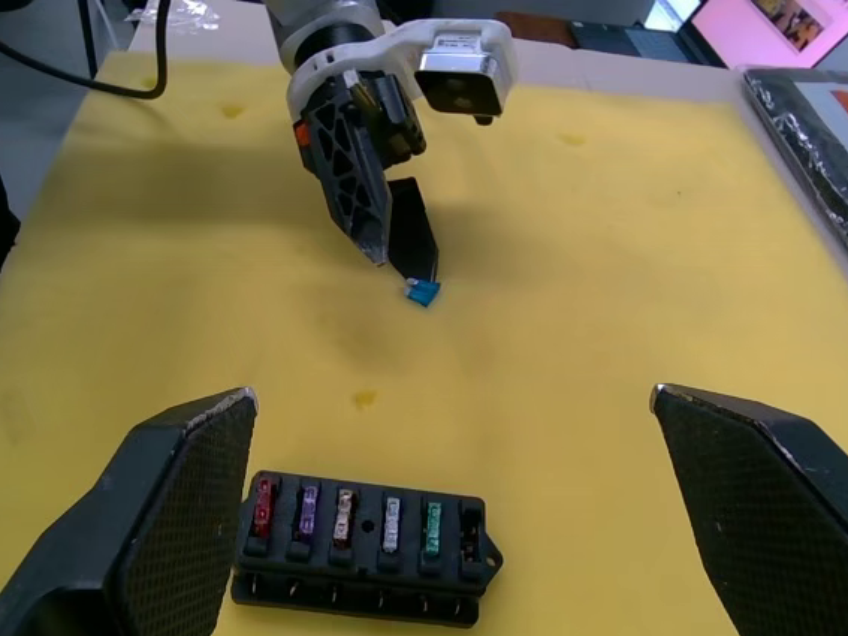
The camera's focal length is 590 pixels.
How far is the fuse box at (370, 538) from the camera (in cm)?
20.6
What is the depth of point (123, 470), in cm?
6.8
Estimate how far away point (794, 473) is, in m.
0.068
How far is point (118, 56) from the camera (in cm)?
41.3
